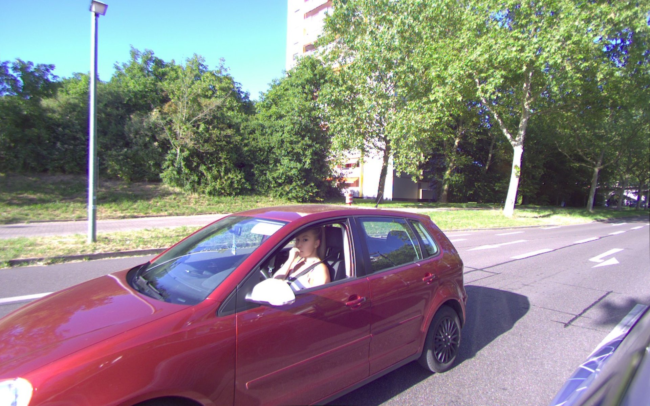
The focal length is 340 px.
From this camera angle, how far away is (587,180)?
5584cm

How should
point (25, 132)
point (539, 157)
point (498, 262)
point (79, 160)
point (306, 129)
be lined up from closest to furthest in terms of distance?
point (498, 262) < point (25, 132) < point (79, 160) < point (306, 129) < point (539, 157)

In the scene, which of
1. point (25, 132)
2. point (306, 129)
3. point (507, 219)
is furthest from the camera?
point (306, 129)

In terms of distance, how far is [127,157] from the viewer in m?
19.0

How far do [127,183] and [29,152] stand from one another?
4467 millimetres

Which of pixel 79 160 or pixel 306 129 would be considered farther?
pixel 306 129

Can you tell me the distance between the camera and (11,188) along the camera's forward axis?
15.5m

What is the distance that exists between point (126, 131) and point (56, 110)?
3852 millimetres

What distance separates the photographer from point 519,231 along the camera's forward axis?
52.8 ft

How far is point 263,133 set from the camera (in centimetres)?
2296

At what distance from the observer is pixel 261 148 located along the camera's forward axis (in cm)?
2220

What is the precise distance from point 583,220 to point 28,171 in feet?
116

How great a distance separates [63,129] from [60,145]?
1.30 m

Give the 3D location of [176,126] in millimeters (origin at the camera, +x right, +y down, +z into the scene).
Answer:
(-8445, -4106, 19748)

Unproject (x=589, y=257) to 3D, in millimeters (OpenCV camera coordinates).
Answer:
(7287, 1539, 9117)

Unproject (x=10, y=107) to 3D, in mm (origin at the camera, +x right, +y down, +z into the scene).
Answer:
(-15267, -4362, 16539)

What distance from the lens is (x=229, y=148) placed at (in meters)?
21.2

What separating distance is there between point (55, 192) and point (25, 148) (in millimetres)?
3169

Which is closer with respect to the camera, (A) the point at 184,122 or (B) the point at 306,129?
(A) the point at 184,122

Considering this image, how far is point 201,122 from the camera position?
19.0 m

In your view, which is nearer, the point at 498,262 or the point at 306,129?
the point at 498,262

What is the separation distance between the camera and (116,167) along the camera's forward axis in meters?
17.7

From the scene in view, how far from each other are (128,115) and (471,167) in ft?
122
